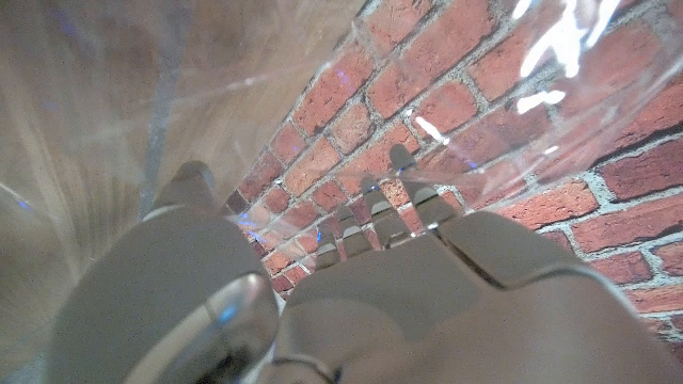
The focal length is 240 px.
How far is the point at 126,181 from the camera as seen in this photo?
0.24m

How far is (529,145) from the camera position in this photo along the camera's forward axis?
1.085ft

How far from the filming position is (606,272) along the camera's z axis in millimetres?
374

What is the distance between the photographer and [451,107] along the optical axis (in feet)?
1.14

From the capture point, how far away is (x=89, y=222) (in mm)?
251

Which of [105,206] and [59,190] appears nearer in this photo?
[59,190]

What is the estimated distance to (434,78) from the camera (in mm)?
339

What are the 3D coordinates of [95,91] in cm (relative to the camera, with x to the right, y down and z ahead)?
(-14.4, -5.9, 14.2)

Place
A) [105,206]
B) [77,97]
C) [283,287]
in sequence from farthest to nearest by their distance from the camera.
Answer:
[283,287] → [105,206] → [77,97]

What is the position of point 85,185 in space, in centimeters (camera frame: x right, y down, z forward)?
(-21.2, -1.0, 20.1)

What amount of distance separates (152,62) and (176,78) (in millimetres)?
28

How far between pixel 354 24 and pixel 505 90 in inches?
8.79

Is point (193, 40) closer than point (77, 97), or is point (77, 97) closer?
point (77, 97)

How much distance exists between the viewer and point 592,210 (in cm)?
33.9

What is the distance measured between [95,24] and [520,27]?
38.6 centimetres

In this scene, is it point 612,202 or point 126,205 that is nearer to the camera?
point 126,205

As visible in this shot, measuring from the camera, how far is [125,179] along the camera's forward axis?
23.7 centimetres

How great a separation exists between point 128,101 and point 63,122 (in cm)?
3.6

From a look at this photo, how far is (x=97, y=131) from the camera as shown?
0.547ft

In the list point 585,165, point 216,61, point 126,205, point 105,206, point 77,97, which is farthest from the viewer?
point 585,165

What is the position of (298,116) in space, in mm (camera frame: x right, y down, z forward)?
(-75, -147, 467)

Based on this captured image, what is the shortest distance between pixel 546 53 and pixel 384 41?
7.72 inches

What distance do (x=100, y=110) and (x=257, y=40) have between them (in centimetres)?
13.2
